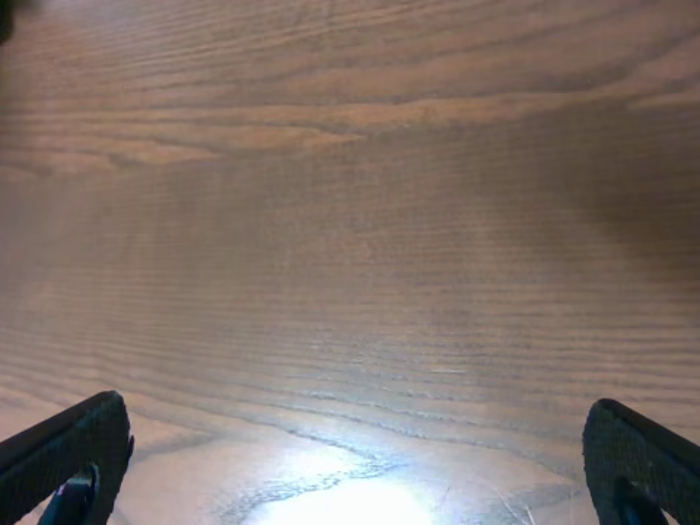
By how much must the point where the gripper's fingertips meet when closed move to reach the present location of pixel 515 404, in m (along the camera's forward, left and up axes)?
(0.130, -0.079, -0.034)

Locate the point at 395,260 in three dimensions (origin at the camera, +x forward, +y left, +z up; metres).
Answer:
(0.261, -0.025, 0.001)

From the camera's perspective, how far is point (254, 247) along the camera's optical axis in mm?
296

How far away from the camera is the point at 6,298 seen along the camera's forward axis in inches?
14.74

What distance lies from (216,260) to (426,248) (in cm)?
13.7

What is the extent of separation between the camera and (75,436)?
0.256 feet

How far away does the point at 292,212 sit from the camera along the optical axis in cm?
29.1

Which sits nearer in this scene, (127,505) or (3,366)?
(127,505)

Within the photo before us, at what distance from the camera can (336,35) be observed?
0.998 ft

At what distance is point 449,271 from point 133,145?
257 mm

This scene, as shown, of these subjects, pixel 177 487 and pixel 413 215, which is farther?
pixel 177 487

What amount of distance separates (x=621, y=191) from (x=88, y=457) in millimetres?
237

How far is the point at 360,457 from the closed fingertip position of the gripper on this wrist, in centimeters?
16.7

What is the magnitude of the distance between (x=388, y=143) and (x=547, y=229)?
0.332 feet

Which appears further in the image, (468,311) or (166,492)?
(166,492)

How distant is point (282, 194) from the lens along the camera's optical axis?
11.66 inches

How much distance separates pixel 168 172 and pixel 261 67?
9.8 cm

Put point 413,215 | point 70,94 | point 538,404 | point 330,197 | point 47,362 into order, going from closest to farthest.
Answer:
point 538,404, point 413,215, point 330,197, point 47,362, point 70,94

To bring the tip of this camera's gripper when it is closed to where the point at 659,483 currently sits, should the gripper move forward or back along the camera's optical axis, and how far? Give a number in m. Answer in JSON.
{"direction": "back", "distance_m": 0.023}

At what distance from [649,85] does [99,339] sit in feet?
1.199

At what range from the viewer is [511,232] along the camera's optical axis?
0.790ft

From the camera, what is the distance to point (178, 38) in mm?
358

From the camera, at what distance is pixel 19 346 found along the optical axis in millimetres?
358

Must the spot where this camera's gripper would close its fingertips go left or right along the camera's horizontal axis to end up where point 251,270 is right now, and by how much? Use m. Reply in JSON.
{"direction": "left", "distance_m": 0.061}

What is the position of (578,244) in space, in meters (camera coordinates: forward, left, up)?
(0.228, -0.111, 0.009)

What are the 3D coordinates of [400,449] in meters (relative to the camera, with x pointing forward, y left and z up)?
(0.241, -0.026, -0.095)

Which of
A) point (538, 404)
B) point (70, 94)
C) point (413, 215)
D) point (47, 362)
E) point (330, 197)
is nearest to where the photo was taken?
point (538, 404)
